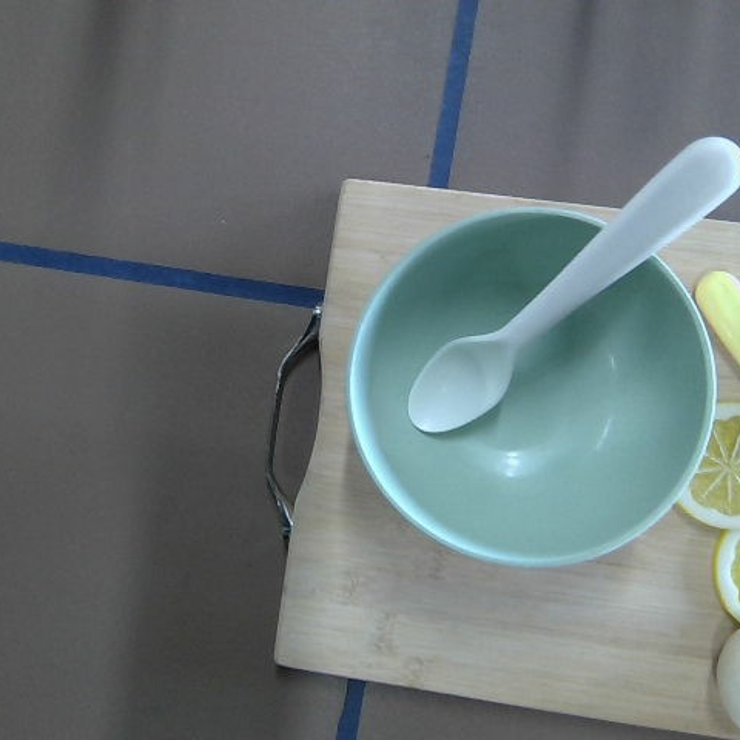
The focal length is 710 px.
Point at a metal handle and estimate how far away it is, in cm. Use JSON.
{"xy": [307, 343], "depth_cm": 35.9}
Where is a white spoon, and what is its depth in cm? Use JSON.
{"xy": [461, 384], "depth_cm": 30.8}
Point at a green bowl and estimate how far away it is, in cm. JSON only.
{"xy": [591, 446], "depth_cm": 30.6}
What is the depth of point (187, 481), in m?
0.36
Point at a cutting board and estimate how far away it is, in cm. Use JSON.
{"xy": [615, 639], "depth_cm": 33.4}
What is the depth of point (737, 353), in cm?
33.5
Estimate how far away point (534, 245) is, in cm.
29.2
